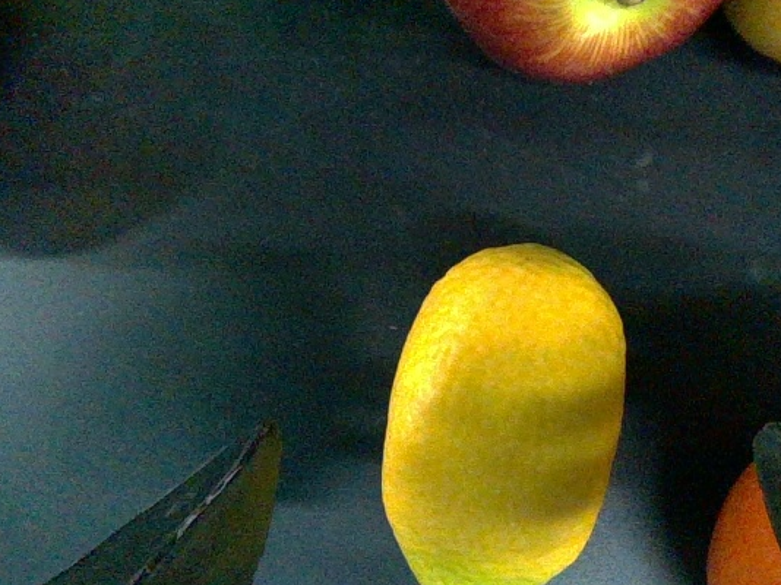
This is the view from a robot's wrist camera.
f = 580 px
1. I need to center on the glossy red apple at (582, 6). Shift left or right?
right
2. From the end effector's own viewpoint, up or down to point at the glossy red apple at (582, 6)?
up
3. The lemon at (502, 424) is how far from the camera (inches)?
4.4in
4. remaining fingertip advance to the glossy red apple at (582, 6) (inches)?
2.8in
